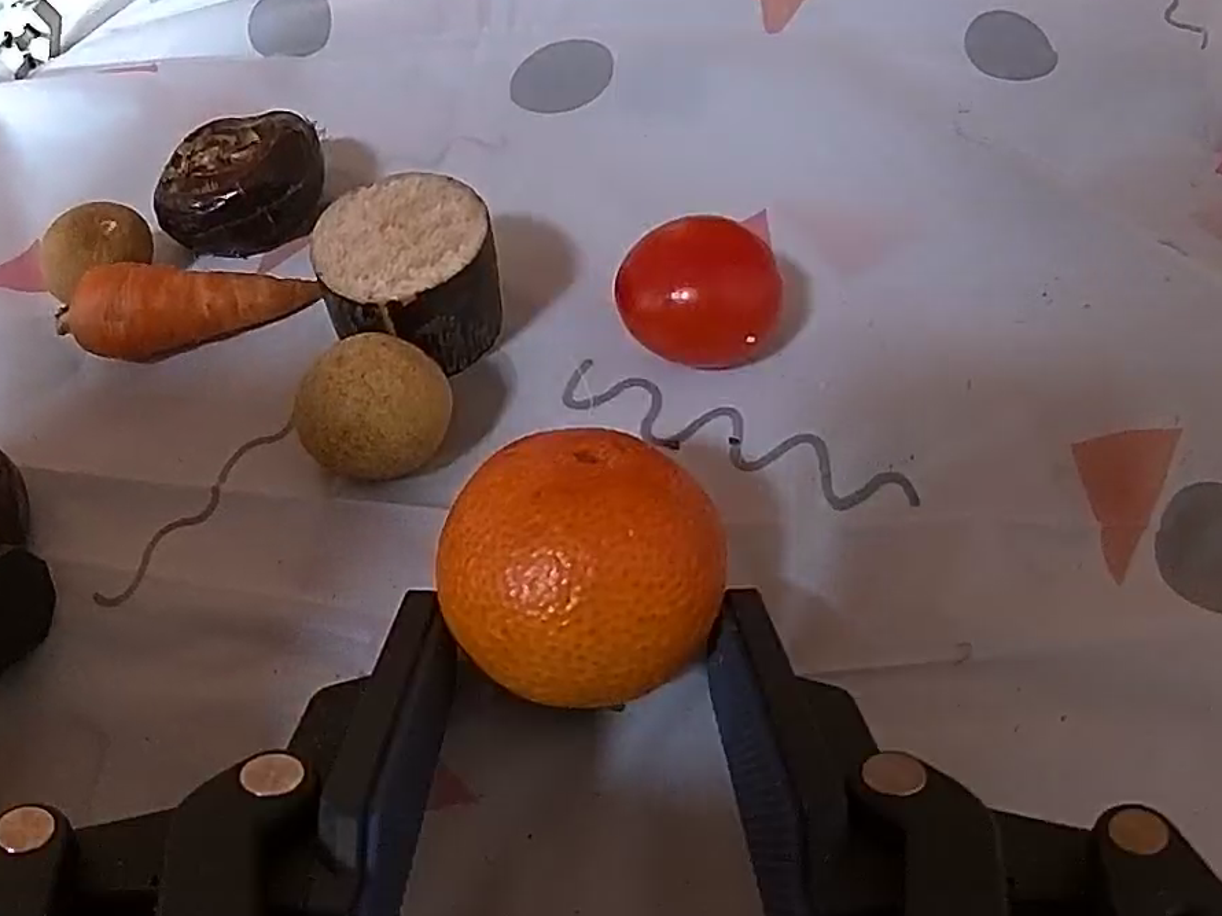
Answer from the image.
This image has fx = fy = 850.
[request] Were the patterned cloth seen at (1077, 253) exchanged with an item placed at the very middle of the picture, in which direction, right or left, would the patterned cloth seen at (1077, 253) be carried? Return JSON.
[reply] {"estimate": "left"}
[request] Which side of the frame should the arm head for if it wants to avoid the patterned cloth seen at (1077, 253): right or left? Return JSON.
[reply] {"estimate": "left"}
